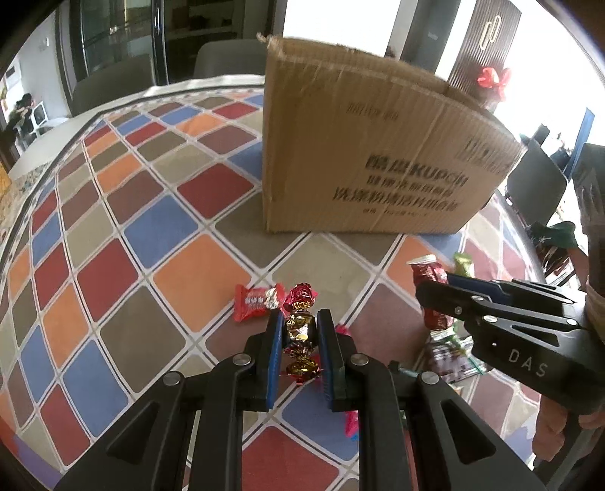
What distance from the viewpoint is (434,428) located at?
41 mm

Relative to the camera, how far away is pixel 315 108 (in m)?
0.11

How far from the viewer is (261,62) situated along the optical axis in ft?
1.56

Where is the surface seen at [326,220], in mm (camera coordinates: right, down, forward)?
(23, -32, 200)

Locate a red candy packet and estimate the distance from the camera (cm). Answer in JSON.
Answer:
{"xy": [255, 304], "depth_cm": 16.3}

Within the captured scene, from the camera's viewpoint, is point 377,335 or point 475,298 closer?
point 475,298

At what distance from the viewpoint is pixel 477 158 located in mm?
135

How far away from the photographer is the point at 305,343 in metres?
0.10

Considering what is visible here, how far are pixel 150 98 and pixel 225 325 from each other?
59.1 centimetres

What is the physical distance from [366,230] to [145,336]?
22.1 centimetres

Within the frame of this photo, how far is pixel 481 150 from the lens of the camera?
4.98 inches

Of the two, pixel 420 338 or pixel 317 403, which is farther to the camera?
pixel 420 338

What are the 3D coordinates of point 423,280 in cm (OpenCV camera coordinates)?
(8.6, 1.6, 14.5)

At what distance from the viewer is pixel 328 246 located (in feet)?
0.70

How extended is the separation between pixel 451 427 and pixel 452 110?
0.16 metres

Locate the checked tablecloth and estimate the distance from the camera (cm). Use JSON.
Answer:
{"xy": [114, 233], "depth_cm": 19.1}

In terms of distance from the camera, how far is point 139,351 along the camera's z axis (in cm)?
14.2

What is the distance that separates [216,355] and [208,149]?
0.838 feet

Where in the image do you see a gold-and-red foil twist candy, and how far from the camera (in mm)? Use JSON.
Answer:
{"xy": [301, 332], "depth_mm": 105}

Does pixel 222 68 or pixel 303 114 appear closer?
pixel 303 114
